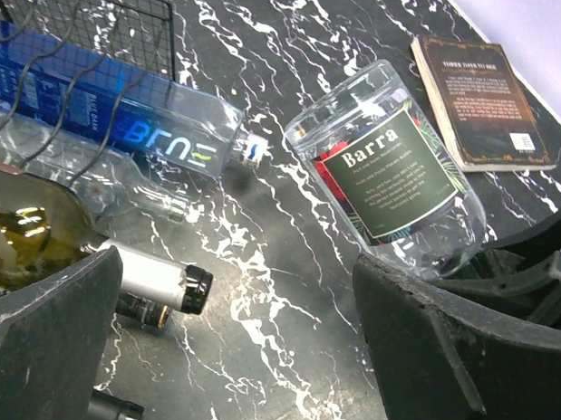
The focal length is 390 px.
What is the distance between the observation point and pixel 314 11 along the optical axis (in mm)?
577

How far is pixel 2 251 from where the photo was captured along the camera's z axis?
0.199 m

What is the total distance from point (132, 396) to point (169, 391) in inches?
1.25

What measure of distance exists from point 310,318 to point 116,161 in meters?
0.243

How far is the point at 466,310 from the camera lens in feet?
0.313

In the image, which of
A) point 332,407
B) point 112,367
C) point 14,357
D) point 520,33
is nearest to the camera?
point 14,357

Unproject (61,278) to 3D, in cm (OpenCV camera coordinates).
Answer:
(-6.2, 1.9, 10.5)

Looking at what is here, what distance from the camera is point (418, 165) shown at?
282mm

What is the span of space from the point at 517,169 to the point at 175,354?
0.479 meters

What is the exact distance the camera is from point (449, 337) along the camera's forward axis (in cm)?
8.6

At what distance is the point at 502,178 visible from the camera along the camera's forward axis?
528 mm

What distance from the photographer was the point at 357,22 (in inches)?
23.08

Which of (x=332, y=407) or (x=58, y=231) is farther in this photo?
(x=332, y=407)

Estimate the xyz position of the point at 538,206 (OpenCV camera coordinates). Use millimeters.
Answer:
(322, -4, 523)

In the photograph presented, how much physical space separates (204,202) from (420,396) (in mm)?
346

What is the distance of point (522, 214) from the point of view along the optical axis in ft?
1.682

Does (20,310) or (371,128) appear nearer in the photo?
(20,310)

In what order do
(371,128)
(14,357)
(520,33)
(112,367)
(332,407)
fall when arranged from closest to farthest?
(14,357) → (371,128) → (112,367) → (332,407) → (520,33)

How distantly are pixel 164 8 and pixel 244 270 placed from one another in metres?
0.375

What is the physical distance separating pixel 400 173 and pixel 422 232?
0.144 ft

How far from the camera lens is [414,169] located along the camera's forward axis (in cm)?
28.1

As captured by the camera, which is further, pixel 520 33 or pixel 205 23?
pixel 520 33

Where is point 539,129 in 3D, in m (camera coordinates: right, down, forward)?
(0.356, -0.111, 0.577)
